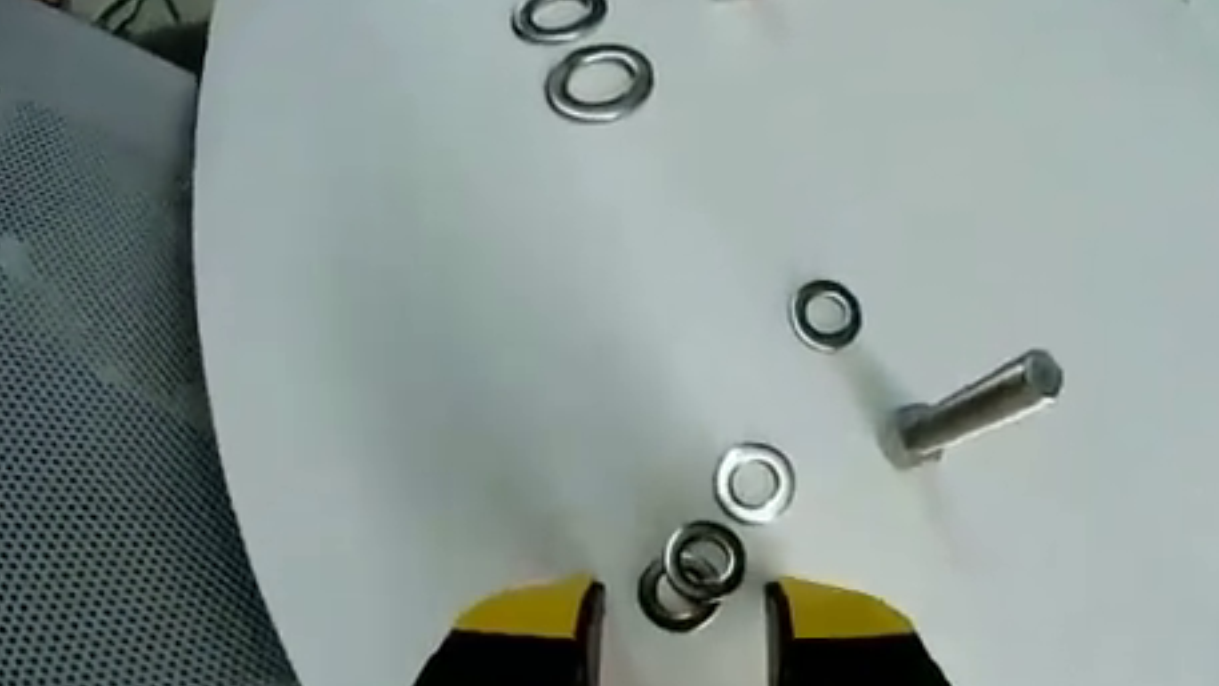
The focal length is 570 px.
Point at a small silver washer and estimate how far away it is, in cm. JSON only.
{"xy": [745, 511], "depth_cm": 13.2}
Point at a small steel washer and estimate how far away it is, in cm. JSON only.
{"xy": [580, 110], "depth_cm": 17.1}
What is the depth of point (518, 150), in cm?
16.8
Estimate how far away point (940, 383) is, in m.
0.141
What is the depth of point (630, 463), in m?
0.136
